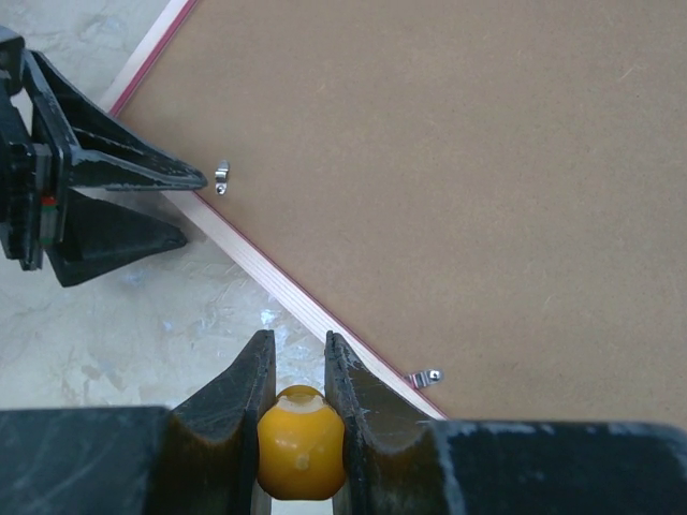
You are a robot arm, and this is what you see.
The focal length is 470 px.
Question: Which is nearer to the camera, would you say: the surface at (x=261, y=396) or the surface at (x=463, y=165)?
A. the surface at (x=261, y=396)
B. the surface at (x=463, y=165)
Answer: A

Question: I'm trying to figure out if the surface at (x=175, y=79) or the yellow tool handle at (x=301, y=440) is closer to the camera. Which?
A. the yellow tool handle at (x=301, y=440)
B. the surface at (x=175, y=79)
Answer: A

Question: Straight-line distance, the surface at (x=529, y=63) to the yellow tool handle at (x=301, y=440)?
A. 16 centimetres
B. 26 centimetres
C. 41 centimetres
D. 64 centimetres
Answer: B

Question: In this picture, how far from the camera is the surface at (x=529, y=63)?
A. 38 centimetres
B. 27 centimetres
Answer: B

Question: How far off is the surface at (x=622, y=241) from whoever took this picture?
A. 47 centimetres
B. 13 centimetres
C. 24 centimetres
Answer: C

Question: how far is it the surface at (x=622, y=241) to the surface at (x=175, y=79)
A. 30 centimetres
B. 14 centimetres
C. 63 centimetres
D. 7 centimetres
Answer: A

Question: I'm checking: the surface at (x=516, y=59) further than 62 centimetres from the camera?
A. Yes
B. No
Answer: B

